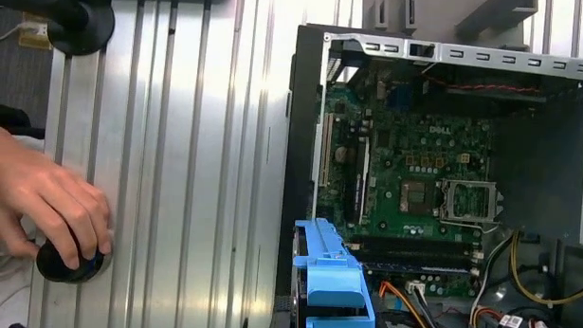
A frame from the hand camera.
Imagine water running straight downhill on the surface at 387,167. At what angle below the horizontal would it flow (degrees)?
1
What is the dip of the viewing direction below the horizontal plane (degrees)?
87
